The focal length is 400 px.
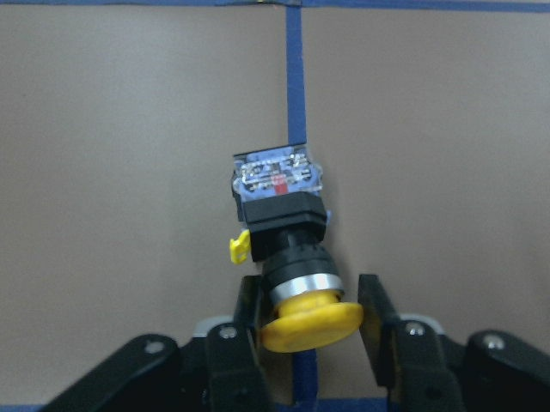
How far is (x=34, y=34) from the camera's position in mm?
265

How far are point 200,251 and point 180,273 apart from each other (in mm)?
15

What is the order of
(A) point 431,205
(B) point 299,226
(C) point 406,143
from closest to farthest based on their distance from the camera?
(B) point 299,226, (A) point 431,205, (C) point 406,143

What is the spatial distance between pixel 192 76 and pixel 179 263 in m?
0.126

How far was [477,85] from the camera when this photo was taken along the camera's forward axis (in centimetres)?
26.3

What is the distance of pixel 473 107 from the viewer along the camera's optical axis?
0.835 feet

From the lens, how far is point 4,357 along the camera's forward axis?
0.168 meters

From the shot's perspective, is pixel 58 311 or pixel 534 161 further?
pixel 534 161

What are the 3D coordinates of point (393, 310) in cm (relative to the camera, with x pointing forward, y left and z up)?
(12.5, -3.6, -3.3)

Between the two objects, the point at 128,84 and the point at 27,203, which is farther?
the point at 128,84

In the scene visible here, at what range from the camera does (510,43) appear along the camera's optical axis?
0.908 ft

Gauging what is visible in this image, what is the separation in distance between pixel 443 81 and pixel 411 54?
0.029 meters

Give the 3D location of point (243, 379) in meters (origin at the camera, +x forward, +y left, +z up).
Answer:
(0.090, 0.008, -0.040)

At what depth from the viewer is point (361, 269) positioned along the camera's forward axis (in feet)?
0.648

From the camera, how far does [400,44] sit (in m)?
0.271

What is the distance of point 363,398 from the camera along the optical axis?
16.5 centimetres

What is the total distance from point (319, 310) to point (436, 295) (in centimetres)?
8.5

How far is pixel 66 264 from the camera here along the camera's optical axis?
7.49 inches

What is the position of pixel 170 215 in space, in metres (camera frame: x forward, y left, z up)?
(0.208, 0.056, -0.006)

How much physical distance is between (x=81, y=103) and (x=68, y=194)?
0.064 m

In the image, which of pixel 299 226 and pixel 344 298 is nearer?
pixel 299 226

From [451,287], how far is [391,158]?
0.265 feet

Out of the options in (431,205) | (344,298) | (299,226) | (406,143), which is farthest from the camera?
(406,143)
